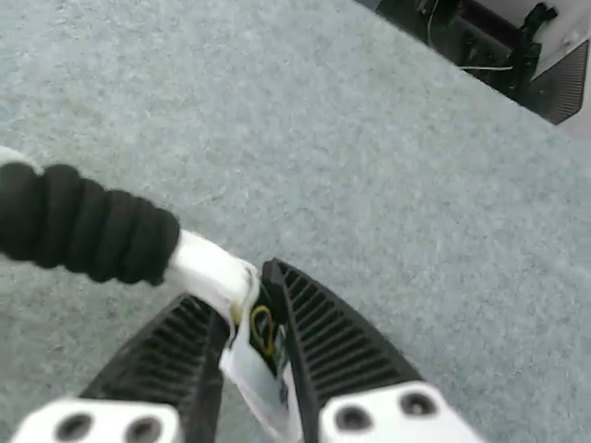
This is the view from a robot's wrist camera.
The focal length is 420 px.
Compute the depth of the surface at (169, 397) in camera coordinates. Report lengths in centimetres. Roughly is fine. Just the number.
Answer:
8
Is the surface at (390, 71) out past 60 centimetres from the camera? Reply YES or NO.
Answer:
NO
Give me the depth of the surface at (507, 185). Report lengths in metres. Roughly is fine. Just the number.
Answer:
0.40
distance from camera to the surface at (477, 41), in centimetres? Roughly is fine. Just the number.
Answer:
150
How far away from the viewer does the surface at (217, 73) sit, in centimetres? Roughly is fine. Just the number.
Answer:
36
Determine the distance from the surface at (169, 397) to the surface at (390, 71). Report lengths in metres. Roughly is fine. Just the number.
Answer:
0.39
